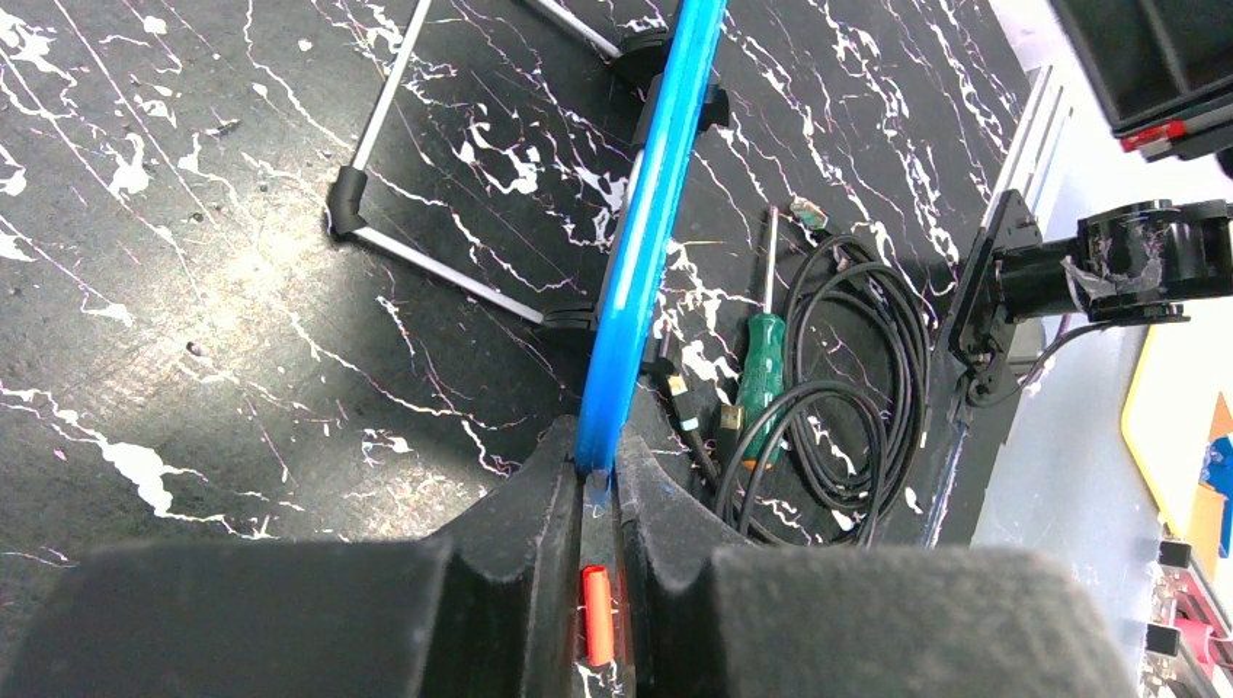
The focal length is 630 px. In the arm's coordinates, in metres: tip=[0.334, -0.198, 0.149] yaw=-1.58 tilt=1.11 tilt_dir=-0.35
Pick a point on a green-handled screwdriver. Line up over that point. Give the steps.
Green-handled screwdriver: pixel (759, 391)
Where the gripper would land: (416, 432)
Offset right in the image ~ 0.183 m
Offset up in the image ~ 0.024 m
Image right, in the arm's axes = (cos(yaw), sin(yaw)) = (cos(-1.58), sin(-1.58)) = (-0.009, -1.000)
Image up, in the arm's axes = (-sin(yaw), cos(yaw)) = (1.000, -0.009)
Move = offset right * image right + offset up * image up = 0.183 * (-0.009, -1.000) + 0.024 * (1.000, -0.009) = (0.022, -0.183) m
New position = tip + move = (0.334, -0.198) + (0.022, -0.183) = (0.356, -0.381) m
Distance to move = sqrt(0.022**2 + (-0.183)**2) = 0.184 m
Lined up before the move (within 0.02 m)? 0.184 >= 0.02, so no
